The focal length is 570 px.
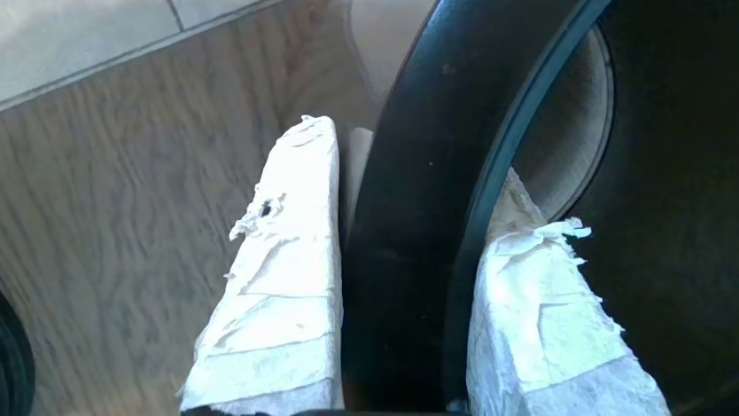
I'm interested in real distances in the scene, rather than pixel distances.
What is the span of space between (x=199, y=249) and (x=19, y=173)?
127 millimetres

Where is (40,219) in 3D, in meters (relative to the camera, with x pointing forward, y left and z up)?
(0.372, 0.221, -0.008)

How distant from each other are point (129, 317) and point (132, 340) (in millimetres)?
18

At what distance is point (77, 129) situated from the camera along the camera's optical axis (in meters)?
0.362

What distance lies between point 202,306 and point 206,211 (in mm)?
72

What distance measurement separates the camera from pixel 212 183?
0.391 metres

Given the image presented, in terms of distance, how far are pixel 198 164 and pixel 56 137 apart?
9.2cm

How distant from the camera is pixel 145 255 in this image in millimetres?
394

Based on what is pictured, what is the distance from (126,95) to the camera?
14.27 inches

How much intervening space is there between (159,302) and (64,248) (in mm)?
75

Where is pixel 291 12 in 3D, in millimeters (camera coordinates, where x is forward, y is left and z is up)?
(373, 53, 131)

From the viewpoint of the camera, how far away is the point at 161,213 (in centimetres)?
38.8

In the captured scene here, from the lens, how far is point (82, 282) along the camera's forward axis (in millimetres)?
390

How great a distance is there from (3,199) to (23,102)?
6.6cm

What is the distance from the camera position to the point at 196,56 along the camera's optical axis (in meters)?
0.366

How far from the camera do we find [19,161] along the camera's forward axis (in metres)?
0.360

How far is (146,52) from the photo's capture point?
0.359 m

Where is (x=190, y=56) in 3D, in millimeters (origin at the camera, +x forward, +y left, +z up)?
(365, 118, 100)

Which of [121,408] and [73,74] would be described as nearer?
[73,74]
